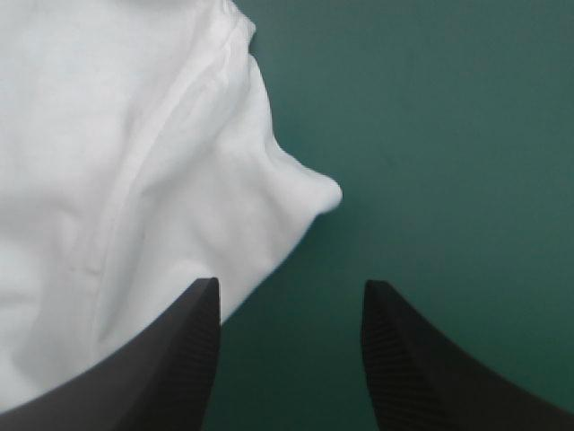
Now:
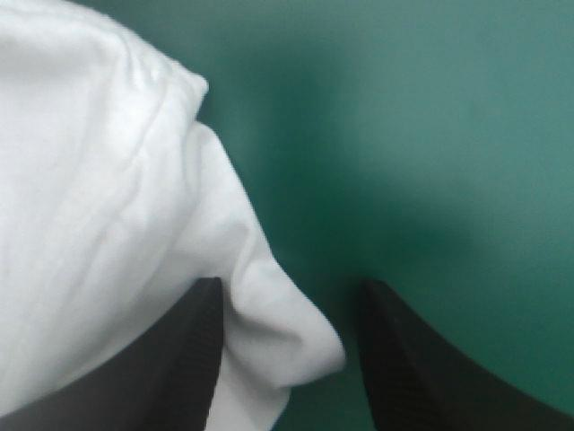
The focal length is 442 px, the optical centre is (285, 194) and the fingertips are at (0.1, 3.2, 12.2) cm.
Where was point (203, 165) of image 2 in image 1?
[248, 80]
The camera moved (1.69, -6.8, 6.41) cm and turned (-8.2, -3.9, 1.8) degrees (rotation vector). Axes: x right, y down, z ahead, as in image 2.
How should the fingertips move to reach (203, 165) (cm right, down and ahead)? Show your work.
In image 1: (248, 80)
Lens distortion: small
With the camera's turn undone = (248, 80) rotated by (8.2, 3.9, -1.8) degrees = (272, 11)
Parallax in y = 11 - 165 = -154 px
Pixels from centre = 11 - 194 = -183 px
Depth = (focal length × move down - pixels from centre × move ahead) / parallax = (442 × (-6.8) - (-183) × 6.41) / (-154) = (-3005.6 - (-1173.03)) / (-154) = -1832.57 / (-154) = 11.9 cm
Right of the camera = (x - centre x) × depth / focal length = (203 - 285) × 11.9 / 442 = -2.2 cm
Down from the camera = (y - centre y) × depth / focal length = (165 - 194) × 11.9 / 442 = -0.8 cm
Offset = (right, down, depth) - fingertips = (-2.2, -0.8, 11.9) - (0.1, 3.2, 12.2) = (-2.3, -4.0, -0.3) cm
If I closed now, would that point be between the fingertips? no
